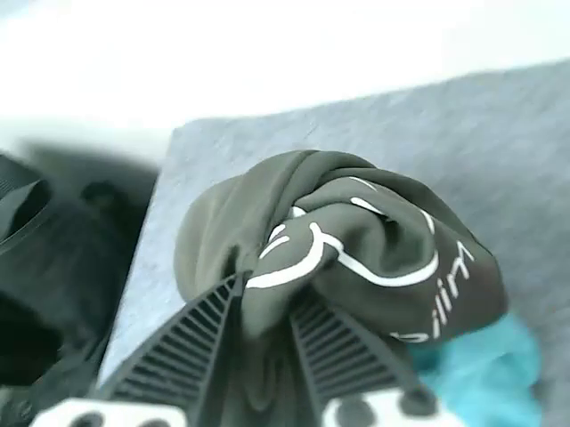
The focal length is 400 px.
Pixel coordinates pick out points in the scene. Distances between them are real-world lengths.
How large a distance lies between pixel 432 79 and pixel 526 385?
28.7 centimetres

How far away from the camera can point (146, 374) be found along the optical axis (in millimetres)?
86

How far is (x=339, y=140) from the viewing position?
429 millimetres

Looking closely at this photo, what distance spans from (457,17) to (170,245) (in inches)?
14.59

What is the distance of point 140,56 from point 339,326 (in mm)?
463

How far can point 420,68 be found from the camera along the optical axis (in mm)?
400

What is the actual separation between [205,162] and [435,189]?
0.28m

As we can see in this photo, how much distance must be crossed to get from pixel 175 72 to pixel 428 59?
28.5cm

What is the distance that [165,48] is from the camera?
45.3 cm

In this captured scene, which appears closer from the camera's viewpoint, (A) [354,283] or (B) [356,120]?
(A) [354,283]

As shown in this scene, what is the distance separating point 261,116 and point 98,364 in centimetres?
36.1

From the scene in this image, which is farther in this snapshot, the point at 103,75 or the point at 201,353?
the point at 103,75

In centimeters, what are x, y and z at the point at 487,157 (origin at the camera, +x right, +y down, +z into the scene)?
(17.8, -5.0, 35.1)

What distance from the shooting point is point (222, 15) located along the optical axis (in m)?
0.40

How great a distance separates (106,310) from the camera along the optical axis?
0.48 meters

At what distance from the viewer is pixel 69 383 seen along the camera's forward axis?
914 millimetres

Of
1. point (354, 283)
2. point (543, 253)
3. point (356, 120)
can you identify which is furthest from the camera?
point (356, 120)

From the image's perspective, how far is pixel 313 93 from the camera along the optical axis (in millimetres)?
456

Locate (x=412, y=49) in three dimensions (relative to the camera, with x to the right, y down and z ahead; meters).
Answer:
(0.123, -0.157, 0.384)

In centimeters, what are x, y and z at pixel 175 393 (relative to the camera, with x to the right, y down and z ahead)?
(-2.2, 3.6, 8.1)

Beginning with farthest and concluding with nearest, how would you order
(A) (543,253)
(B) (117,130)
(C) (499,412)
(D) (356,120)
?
(B) (117,130) > (D) (356,120) > (A) (543,253) > (C) (499,412)

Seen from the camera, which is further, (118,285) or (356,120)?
(118,285)

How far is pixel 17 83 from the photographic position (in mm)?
578
